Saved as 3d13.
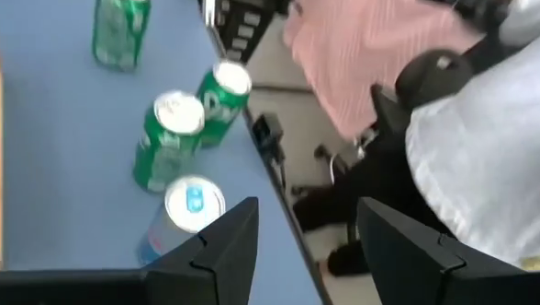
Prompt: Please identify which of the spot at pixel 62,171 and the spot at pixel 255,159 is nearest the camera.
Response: The spot at pixel 62,171

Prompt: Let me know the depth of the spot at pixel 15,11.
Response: 0.458 metres

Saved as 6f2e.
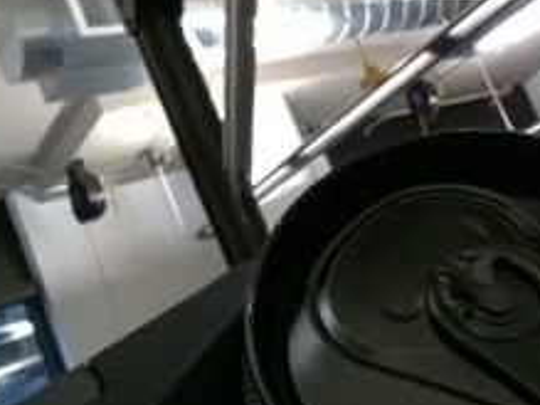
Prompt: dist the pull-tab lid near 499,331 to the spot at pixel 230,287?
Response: 0.033 metres

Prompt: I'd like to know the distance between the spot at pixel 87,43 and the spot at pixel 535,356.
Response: 2.351 metres

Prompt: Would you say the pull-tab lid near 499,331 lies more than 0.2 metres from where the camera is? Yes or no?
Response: No

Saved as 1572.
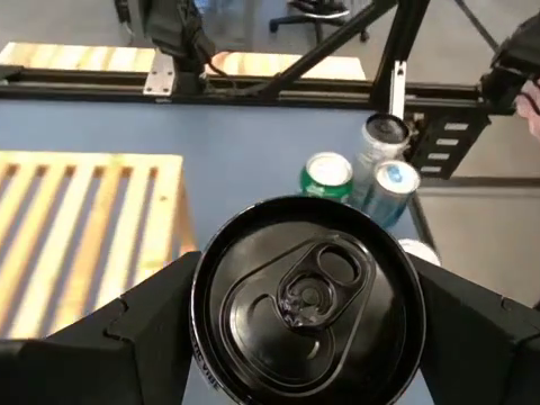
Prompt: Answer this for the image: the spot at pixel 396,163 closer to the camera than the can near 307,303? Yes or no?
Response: No

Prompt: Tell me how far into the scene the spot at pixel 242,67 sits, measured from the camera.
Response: 0.772 metres

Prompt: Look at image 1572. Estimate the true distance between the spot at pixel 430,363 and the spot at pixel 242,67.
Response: 0.765 metres

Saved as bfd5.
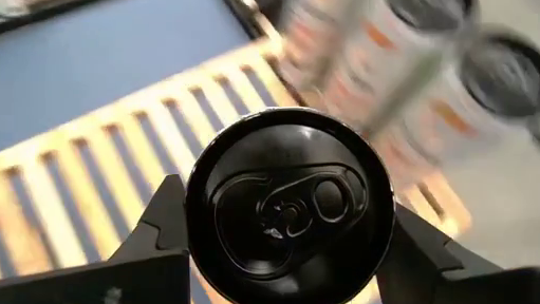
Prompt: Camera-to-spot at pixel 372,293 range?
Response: 0.270 metres

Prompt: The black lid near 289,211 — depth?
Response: 0.101 metres

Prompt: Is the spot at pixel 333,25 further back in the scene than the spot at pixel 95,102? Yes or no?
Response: No

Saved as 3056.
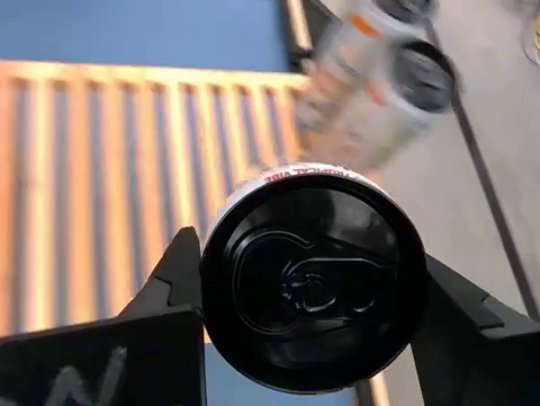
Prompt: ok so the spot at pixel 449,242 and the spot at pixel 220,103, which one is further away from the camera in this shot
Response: The spot at pixel 449,242

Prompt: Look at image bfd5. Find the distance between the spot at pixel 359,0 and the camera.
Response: 0.223 metres

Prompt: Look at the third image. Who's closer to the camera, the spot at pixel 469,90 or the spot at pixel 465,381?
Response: The spot at pixel 465,381

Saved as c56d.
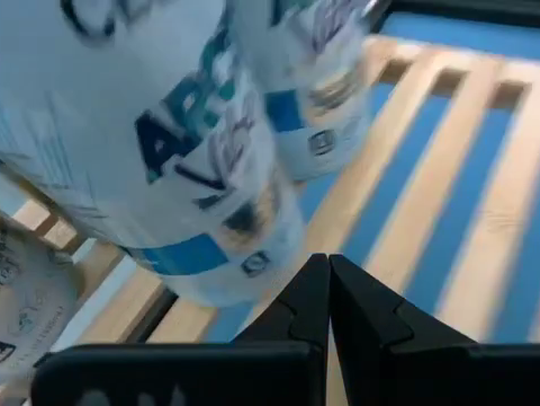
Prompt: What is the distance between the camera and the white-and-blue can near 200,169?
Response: 0.079 metres

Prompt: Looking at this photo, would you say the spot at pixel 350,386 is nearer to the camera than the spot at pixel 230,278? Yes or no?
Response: Yes

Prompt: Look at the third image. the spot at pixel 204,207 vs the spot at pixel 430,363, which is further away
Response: The spot at pixel 204,207

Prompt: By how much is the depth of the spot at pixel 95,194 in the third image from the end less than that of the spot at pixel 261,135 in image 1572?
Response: 0.402 metres

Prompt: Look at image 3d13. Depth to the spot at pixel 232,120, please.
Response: 0.434 metres

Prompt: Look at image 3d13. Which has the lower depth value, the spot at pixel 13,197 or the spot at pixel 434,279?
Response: The spot at pixel 434,279

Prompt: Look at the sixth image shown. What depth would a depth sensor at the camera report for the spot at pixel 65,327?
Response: 0.139 metres

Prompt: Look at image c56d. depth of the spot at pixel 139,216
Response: 0.085 metres

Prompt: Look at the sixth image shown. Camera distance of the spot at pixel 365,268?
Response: 0.129 metres

